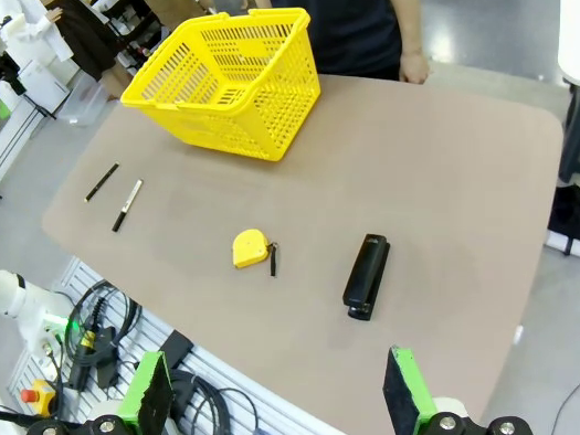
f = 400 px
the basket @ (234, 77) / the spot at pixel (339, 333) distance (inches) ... 25
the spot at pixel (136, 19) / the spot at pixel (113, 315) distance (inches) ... 109
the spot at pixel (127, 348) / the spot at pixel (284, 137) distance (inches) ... 24
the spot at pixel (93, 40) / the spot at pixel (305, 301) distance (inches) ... 85
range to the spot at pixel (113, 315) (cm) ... 92
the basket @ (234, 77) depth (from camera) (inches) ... 35
